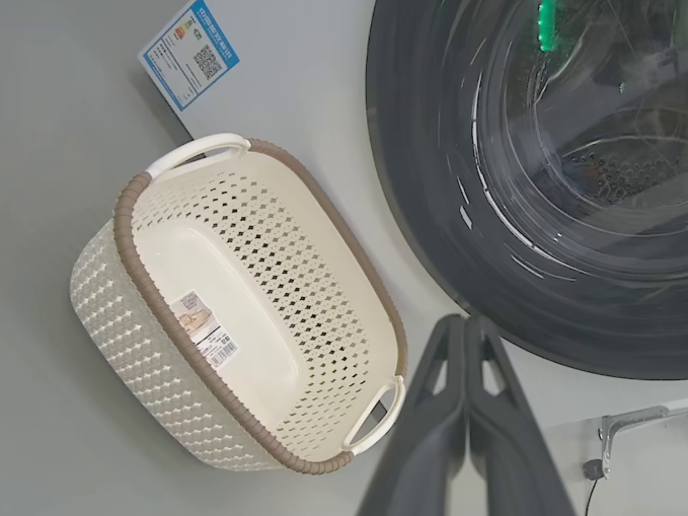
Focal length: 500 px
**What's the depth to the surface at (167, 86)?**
The depth is 568 millimeters.

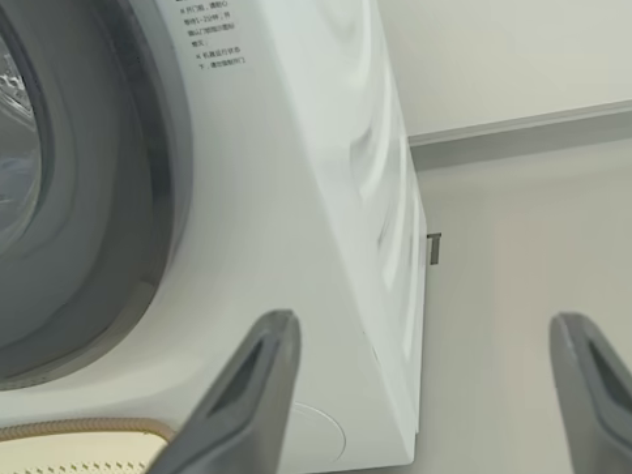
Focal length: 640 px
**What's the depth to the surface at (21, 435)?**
The depth is 597 millimeters.

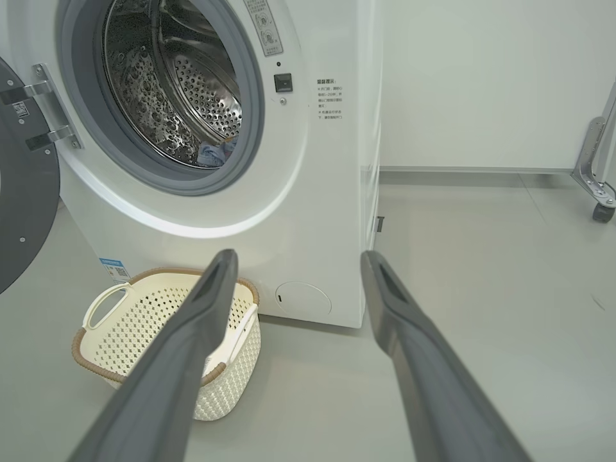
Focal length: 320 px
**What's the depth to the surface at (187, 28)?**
The depth is 707 millimeters.

